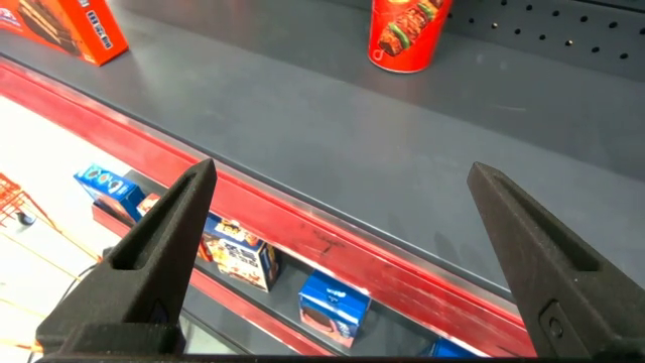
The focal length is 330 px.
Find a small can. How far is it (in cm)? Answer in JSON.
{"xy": [408, 20], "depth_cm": 31.4}
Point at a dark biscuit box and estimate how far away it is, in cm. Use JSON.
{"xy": [71, 24], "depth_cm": 32.1}
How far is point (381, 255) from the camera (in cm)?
24.0
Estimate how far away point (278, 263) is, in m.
0.575
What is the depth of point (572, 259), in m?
0.082
